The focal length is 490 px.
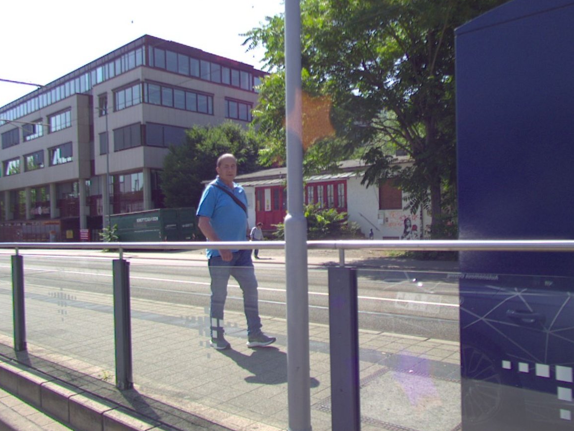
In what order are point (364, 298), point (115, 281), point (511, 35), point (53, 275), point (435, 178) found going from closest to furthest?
point (511, 35)
point (364, 298)
point (115, 281)
point (53, 275)
point (435, 178)

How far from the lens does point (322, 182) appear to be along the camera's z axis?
28.0 meters

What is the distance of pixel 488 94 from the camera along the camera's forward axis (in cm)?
221

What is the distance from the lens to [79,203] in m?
51.2

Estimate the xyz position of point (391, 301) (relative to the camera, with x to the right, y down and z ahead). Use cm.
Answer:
(167, 134, 778)

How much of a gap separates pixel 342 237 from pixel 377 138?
17274mm

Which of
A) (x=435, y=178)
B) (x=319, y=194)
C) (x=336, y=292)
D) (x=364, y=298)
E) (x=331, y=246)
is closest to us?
(x=331, y=246)

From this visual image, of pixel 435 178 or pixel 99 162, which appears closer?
pixel 435 178

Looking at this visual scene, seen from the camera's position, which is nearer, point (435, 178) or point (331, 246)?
point (331, 246)

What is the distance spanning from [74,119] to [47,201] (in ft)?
44.8

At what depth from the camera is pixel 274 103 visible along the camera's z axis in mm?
2184

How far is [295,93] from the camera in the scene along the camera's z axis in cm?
229

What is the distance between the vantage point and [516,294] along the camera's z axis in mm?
8279

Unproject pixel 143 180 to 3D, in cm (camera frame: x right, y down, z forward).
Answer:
(-1479, -348, 5154)

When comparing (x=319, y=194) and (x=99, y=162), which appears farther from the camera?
(x=99, y=162)

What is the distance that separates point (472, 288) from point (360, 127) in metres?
9.95

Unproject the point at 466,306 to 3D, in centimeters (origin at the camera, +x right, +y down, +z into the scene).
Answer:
(263, 129, 712)

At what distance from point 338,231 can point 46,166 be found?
60.5 m

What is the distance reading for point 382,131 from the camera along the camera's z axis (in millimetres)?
19617

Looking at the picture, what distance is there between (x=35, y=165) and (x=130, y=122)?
21.9 metres

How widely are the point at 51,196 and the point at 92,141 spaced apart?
10.0m

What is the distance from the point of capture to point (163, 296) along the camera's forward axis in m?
9.46

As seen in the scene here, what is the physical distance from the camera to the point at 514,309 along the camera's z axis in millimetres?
6563
